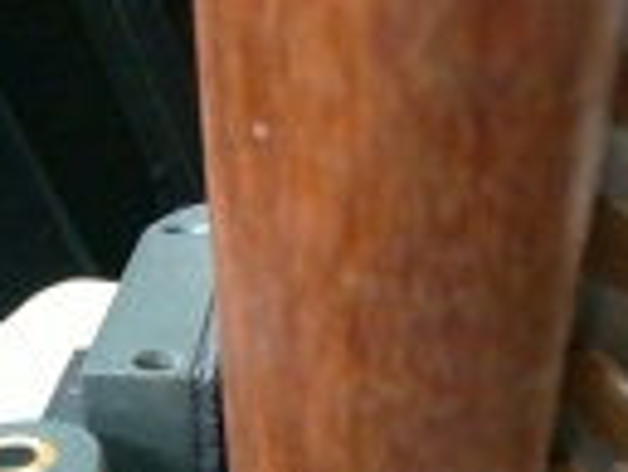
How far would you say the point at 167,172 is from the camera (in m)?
1.44

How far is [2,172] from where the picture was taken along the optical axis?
131.8 centimetres

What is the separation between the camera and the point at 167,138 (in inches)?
55.31

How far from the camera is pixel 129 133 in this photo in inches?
57.18

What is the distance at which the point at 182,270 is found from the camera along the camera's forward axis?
0.320 feet

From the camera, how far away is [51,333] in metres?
0.53

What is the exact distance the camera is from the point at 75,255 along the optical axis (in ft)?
4.60

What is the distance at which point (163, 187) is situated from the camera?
1.46 m
